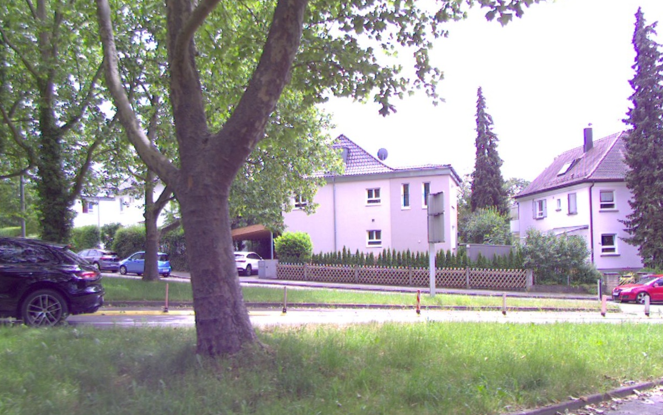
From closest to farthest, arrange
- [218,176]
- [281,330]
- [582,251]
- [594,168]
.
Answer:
[218,176], [281,330], [582,251], [594,168]

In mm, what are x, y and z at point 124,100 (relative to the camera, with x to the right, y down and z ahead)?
(-2690, -1333, 6943)

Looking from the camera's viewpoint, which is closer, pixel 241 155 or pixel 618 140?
pixel 241 155

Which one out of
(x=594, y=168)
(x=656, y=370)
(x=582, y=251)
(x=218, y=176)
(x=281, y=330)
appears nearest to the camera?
(x=218, y=176)

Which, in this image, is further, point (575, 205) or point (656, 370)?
point (575, 205)

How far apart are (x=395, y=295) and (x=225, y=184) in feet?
44.0

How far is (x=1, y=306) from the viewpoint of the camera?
8.80 metres

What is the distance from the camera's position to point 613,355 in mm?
6826

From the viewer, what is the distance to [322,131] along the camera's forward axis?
22.3 meters

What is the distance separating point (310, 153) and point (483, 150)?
95.1 feet

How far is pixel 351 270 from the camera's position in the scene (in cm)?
3359

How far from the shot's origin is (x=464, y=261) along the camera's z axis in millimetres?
32401

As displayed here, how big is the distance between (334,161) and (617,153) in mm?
25441

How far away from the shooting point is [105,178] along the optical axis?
27.5m

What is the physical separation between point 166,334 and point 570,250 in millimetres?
29580

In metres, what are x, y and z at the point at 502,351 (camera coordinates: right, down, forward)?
(2.12, 1.73, 6.77)

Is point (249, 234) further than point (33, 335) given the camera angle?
Yes

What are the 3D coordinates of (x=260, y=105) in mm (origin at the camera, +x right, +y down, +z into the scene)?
(-815, -1106, 6148)

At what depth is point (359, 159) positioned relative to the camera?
39.1 meters

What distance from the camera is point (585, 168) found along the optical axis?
1464 inches

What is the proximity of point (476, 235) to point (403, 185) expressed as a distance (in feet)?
22.0

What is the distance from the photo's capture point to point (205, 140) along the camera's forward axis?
602 centimetres

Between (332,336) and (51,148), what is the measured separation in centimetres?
1501
